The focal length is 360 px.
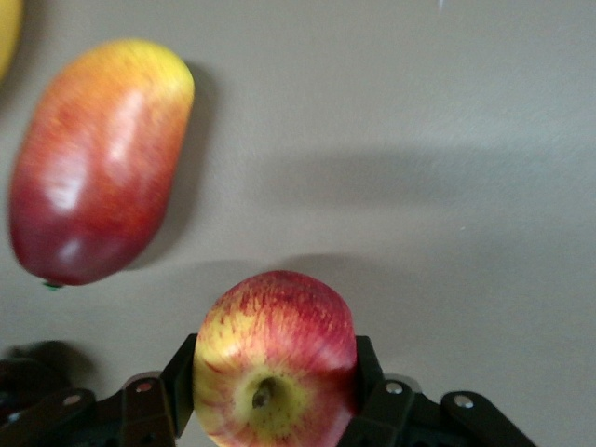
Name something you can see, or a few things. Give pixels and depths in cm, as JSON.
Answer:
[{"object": "apple", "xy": [275, 358], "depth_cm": 12.7}]

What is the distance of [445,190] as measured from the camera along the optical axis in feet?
0.67

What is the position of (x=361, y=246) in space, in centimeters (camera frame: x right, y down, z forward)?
(3.5, 1.1, 20.8)

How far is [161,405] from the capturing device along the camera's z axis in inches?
4.00

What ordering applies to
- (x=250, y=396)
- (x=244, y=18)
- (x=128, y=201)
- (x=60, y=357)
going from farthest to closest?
(x=60, y=357)
(x=244, y=18)
(x=128, y=201)
(x=250, y=396)

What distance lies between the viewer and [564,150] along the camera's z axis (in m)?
0.20

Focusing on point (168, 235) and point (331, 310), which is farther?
point (168, 235)

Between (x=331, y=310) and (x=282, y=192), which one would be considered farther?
(x=282, y=192)

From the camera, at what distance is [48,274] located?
0.16m

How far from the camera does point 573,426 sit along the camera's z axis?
228 millimetres

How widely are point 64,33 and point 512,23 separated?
238mm

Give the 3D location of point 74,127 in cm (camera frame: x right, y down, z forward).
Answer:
(-9.0, -4.0, 14.2)

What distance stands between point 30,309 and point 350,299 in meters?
0.19

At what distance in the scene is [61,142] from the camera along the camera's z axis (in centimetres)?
14.1

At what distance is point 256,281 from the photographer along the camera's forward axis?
0.15 metres

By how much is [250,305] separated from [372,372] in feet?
0.16

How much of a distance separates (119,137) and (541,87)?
0.22 m

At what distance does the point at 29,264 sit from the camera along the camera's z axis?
15.8cm
